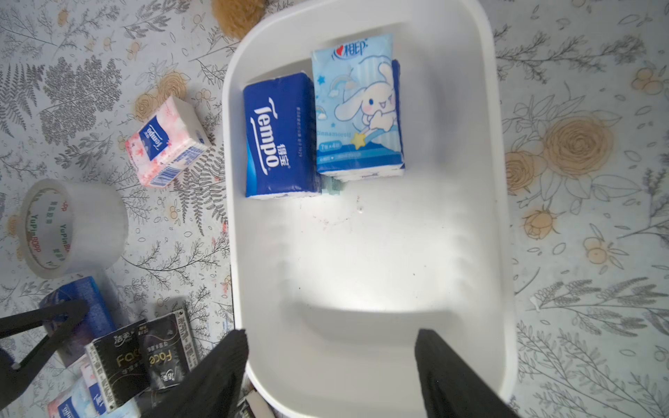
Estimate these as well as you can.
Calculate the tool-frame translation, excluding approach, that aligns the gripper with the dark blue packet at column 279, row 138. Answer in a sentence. The alignment correction needed for the dark blue packet at column 279, row 138 in the tool frame is 34 mm to the left and 58 mm up.
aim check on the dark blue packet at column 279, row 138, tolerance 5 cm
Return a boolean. false
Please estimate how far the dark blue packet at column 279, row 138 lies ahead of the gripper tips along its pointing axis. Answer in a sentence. The gripper's remaining advance to be level with the dark blue packet at column 279, row 138 is 90 mm.
